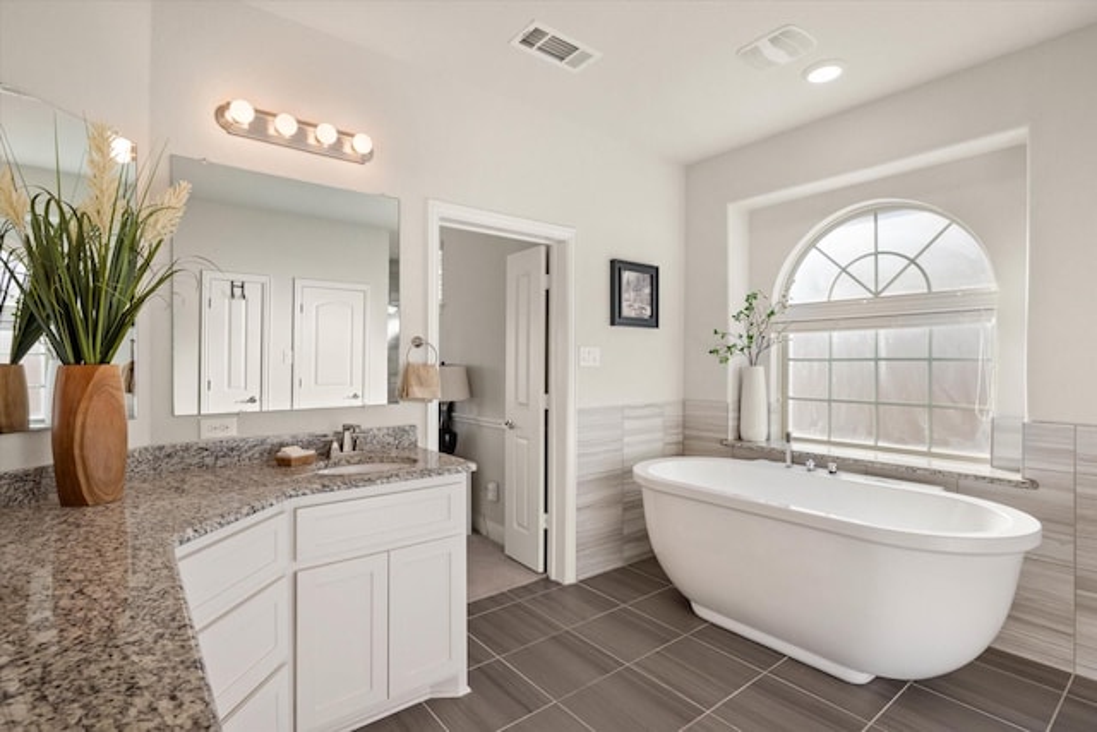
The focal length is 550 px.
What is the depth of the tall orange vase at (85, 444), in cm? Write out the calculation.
Edges: (89, 364), (89, 506)
True size: about 38.5 cm
Size in pixels = 506 - 364 = 142 px
Distance from the camera = focal length * true size / size in pixels = 550 * 38.5 / 142 = 149.1 cm
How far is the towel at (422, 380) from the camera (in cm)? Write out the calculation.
Edges: (400, 383), (440, 382)
True size: about 18.7 cm
Size in pixels = sqrt((440 - 400)^2 + (383 - 382)^2) = 40 px
Distance from the camera = focal length * true size / size in pixels = 550 * 18.7 / 40 = 257.1 cm
